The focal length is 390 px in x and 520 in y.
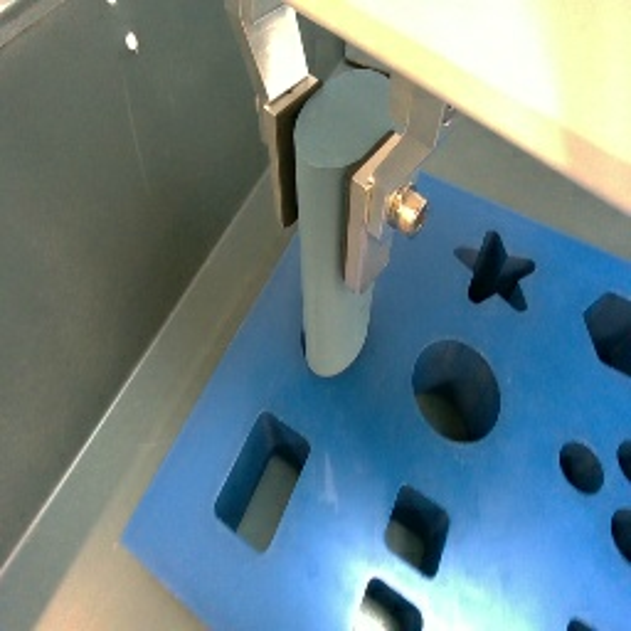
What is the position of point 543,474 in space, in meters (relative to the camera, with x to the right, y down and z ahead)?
(0.105, 0.053, 0.170)

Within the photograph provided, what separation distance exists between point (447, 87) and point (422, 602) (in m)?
0.14

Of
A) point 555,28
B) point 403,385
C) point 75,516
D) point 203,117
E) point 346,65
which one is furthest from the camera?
point 346,65

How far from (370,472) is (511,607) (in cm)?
6.5

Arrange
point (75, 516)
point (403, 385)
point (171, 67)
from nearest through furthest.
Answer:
point (403, 385) → point (75, 516) → point (171, 67)

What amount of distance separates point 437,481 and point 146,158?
0.711ft

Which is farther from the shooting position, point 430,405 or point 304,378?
point 430,405

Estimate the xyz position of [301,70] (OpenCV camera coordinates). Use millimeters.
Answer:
(-2, -61, 128)

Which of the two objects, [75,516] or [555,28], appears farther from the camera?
[75,516]

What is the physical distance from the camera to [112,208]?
0.744 ft

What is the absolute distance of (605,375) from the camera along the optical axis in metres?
0.19

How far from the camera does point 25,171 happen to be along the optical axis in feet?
0.61

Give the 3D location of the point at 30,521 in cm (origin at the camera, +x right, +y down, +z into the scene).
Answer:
(-15.6, 8.7, 21.4)

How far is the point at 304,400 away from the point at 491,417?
9.4cm

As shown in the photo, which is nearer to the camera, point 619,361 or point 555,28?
point 555,28

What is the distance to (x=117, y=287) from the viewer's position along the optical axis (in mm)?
237

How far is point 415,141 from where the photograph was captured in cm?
10.2

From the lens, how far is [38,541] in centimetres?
21.1

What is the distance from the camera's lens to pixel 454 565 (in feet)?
0.51

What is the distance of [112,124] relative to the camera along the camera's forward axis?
0.22 meters

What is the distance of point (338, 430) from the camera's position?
182mm

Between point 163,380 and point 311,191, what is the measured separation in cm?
17.4

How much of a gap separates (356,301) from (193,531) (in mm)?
101
